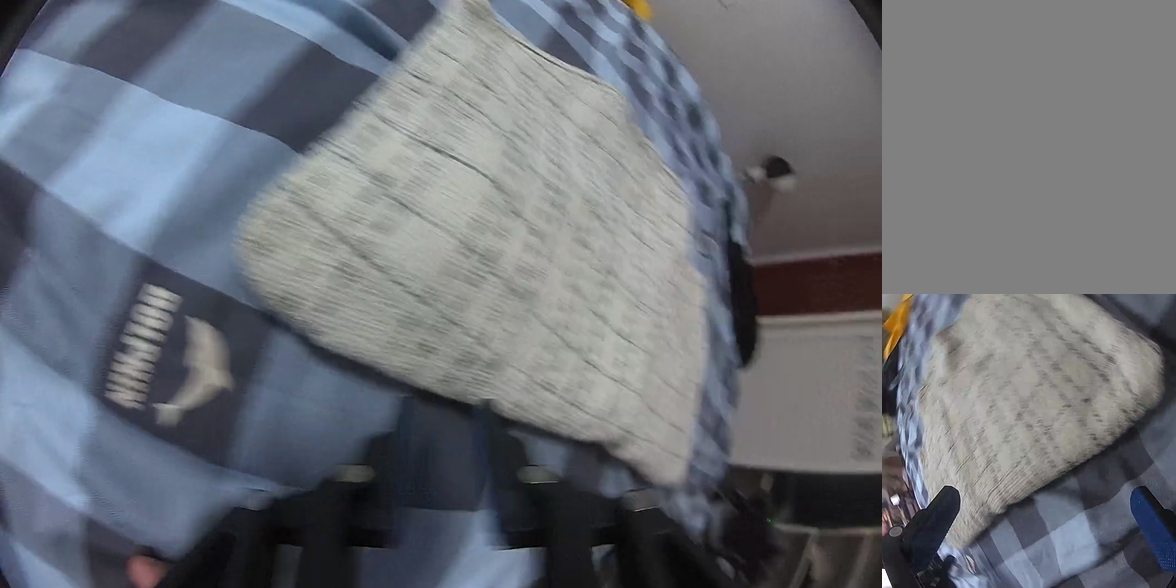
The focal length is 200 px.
Could you estimate how far pixel <912, 533> is from the camera?
[1] 11.8 cm
[2] 7.0 cm
=> [2]
Which is the more distant of pixel <1094, 337> and pixel <890, 440>?
[1] pixel <890, 440>
[2] pixel <1094, 337>
=> [1]
Estimate the distance between the camera and pixel <1017, 550>.
[1] 54.8 cm
[2] 26.9 cm
=> [2]
Which is the more distant of pixel <903, 395> and pixel <1018, 498>?
[1] pixel <903, 395>
[2] pixel <1018, 498>
=> [1]
Need depth of pixel <1118, 525> from the camera.
[1] 118.7 cm
[2] 30.4 cm
[3] 60.1 cm
[4] 15.4 cm
=> [4]
How much is the distance from pixel <1017, 550> to pixel <1118, 525>?
[1] 17.5 cm
[2] 8.6 cm
=> [1]
Find the distance between pixel <1018, 498> and pixel <890, 440>.
[1] 123.1 cm
[2] 180.9 cm
[3] 265.8 cm
[4] 390.6 cm
=> [2]
